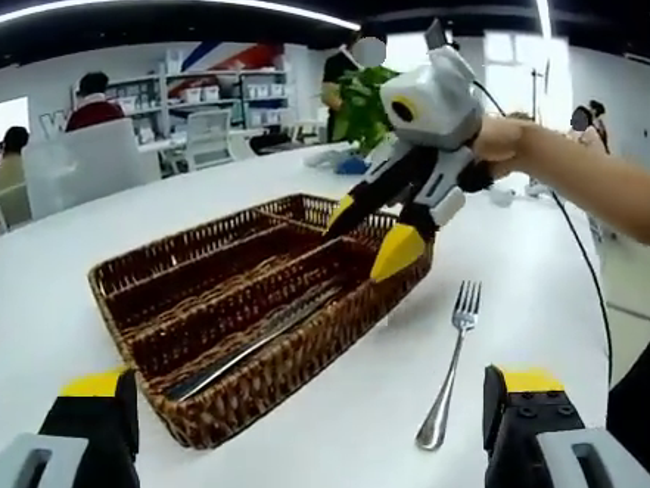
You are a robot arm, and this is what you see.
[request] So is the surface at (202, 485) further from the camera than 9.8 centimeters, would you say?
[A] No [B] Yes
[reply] [B] Yes
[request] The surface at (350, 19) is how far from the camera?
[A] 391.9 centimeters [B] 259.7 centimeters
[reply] [A] 391.9 centimeters
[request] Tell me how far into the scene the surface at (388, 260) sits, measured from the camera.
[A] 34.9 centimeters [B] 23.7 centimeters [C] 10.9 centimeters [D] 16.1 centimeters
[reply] [B] 23.7 centimeters
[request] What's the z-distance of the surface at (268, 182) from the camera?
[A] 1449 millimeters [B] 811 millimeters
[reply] [B] 811 millimeters
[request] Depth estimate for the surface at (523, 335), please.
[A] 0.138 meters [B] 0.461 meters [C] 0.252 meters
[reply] [C] 0.252 meters
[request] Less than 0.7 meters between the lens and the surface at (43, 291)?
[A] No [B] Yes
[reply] [B] Yes
